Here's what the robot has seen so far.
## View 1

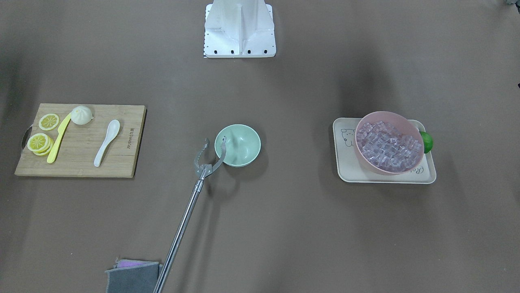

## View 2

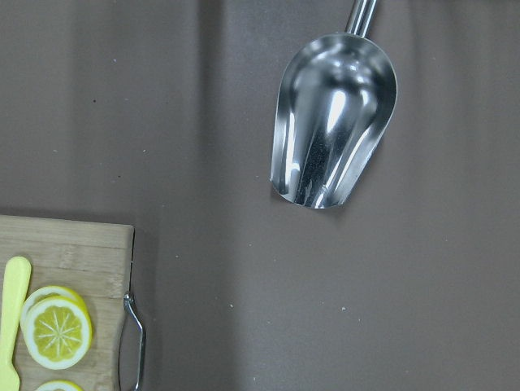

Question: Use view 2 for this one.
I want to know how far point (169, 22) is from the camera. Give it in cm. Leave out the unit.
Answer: 36.5

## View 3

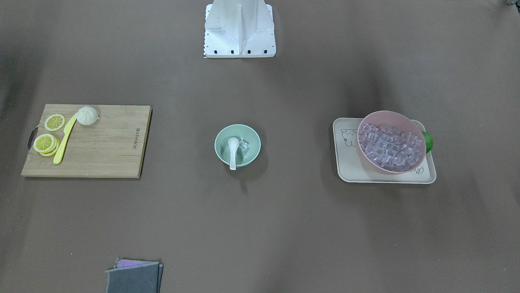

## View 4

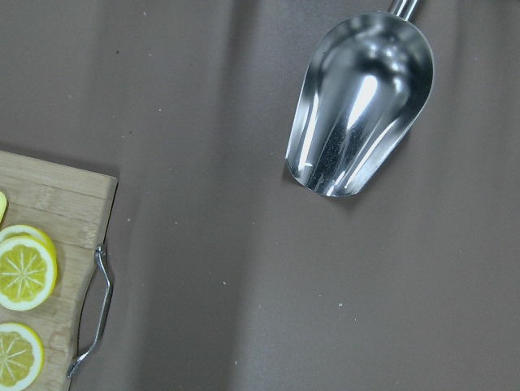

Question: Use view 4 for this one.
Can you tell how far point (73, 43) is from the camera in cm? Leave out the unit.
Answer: 34.3

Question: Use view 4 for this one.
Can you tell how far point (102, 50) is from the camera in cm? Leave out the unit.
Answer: 34.2

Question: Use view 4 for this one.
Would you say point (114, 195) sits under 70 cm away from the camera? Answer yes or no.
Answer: yes

